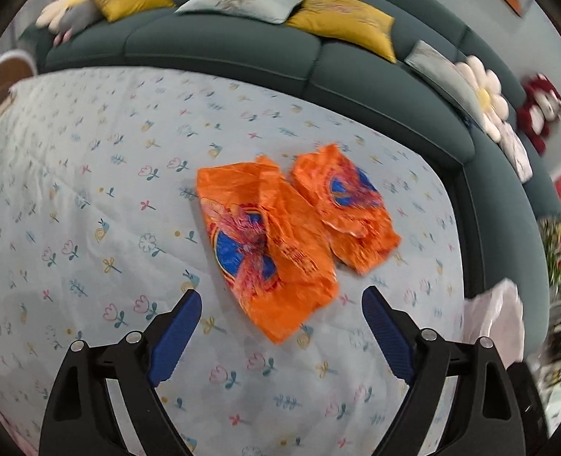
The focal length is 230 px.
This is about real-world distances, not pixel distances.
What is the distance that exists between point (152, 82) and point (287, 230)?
0.301 meters

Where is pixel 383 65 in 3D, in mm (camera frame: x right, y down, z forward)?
(359, -563, 578)

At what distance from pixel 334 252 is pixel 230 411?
157mm

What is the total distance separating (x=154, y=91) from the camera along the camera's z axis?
0.790ft

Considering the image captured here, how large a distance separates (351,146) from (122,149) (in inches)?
10.93

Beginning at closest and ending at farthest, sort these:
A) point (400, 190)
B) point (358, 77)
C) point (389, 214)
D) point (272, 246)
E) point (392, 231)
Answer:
1. point (272, 246)
2. point (392, 231)
3. point (389, 214)
4. point (400, 190)
5. point (358, 77)

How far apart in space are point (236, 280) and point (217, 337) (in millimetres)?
46

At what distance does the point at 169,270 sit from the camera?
6.29 inches

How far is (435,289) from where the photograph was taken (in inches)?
8.34

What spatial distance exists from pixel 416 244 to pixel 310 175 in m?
0.149

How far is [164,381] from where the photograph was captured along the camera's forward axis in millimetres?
122

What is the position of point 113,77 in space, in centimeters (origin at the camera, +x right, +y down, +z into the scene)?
(-28.1, -25.3, 23.8)

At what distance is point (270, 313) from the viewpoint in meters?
0.152

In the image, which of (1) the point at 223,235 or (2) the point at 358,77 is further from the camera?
(2) the point at 358,77

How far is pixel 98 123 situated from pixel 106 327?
24.4 cm

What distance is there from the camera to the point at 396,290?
200 mm

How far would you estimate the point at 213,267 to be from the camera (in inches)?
6.72

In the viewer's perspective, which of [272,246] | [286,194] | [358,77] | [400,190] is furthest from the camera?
[358,77]

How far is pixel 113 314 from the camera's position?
0.433 feet

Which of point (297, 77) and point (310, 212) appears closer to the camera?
point (310, 212)

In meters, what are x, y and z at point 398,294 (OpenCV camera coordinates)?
(0.118, 0.067, 0.198)

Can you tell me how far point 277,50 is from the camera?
52.7 cm

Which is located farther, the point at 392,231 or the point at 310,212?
the point at 392,231
